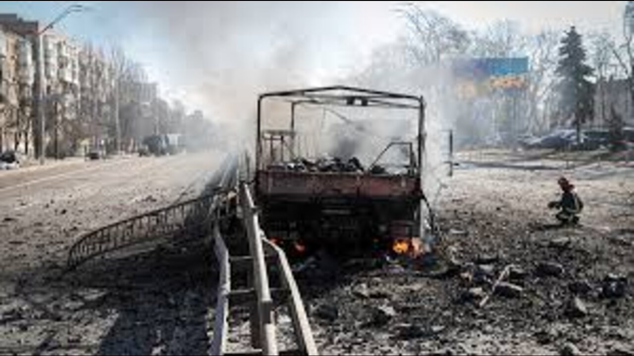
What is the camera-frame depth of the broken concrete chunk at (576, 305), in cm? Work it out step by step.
Opposite edges: (564, 311), (588, 311)
Actual size across the view ≈ 23.4 cm
Size in the image = 588 - 564 = 24 px
Focal length ≈ 880 px
Distance from the camera = focal length × actual size / size in the image = 880 × 23.4 / 24 = 858.0 cm
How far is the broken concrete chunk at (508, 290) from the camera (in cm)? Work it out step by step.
Opposite edges: (495, 286), (521, 294)
Actual size across the view ≈ 30.1 cm
Size in the image = √((521 - 495)² + (294 - 286)²) = 27 px
Distance from the camera = focal length × actual size / size in the image = 880 × 30.1 / 27 = 981.0 cm
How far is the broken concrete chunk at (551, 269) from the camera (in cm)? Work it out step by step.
Opposite edges: (535, 268), (563, 269)
Actual size across the view ≈ 35.2 cm
Size in the image = √((563 - 535)² + (269 - 268)²) = 28 px
Distance from the camera = focal length × actual size / size in the image = 880 × 35.2 / 28 = 1106.3 cm
